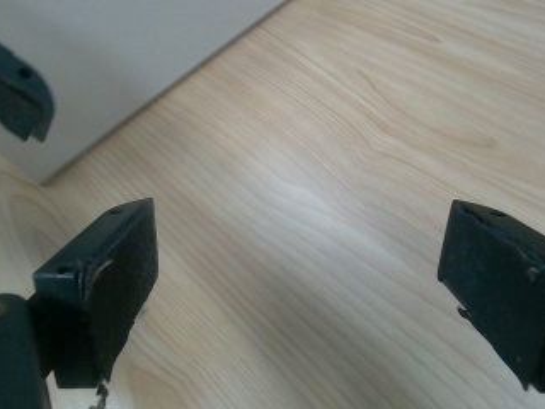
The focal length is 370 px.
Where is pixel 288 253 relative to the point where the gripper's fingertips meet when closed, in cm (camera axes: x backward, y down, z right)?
(-8.5, 1.9, 0.3)

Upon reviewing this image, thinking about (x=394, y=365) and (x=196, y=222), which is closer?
(x=394, y=365)

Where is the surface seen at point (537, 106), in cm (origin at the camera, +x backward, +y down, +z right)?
(-22.6, -5.9, 16.0)

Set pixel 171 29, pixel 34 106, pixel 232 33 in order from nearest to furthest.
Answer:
pixel 34 106 < pixel 171 29 < pixel 232 33

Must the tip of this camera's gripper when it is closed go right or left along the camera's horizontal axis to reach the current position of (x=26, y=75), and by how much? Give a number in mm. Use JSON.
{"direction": "left", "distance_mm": 74}

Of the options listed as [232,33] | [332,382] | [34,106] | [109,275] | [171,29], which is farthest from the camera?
[232,33]

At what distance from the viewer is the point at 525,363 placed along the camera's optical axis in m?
0.070

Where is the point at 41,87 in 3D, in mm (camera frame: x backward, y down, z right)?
(-100, -32, -64)

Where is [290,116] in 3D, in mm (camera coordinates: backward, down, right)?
(-245, -58, 12)

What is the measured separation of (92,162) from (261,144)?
11.4cm

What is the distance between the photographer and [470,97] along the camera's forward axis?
0.236 metres

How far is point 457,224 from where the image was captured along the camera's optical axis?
90 millimetres

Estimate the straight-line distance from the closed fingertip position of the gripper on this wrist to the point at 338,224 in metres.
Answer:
0.095

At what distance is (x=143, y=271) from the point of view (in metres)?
0.085

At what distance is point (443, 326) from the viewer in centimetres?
17.1

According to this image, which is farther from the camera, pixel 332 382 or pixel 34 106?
pixel 332 382

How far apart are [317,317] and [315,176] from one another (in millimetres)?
82

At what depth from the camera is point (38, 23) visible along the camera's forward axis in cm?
18.7

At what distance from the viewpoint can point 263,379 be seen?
0.169 m

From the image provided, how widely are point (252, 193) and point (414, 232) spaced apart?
0.091 metres

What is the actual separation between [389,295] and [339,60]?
0.171 metres

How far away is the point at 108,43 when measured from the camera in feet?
0.717

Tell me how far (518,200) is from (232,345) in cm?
16.5

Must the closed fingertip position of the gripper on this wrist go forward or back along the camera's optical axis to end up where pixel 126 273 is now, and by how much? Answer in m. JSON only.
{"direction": "back", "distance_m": 0.036}

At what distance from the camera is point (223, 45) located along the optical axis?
0.284m

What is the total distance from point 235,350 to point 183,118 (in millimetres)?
159

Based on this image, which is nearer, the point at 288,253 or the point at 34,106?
the point at 34,106
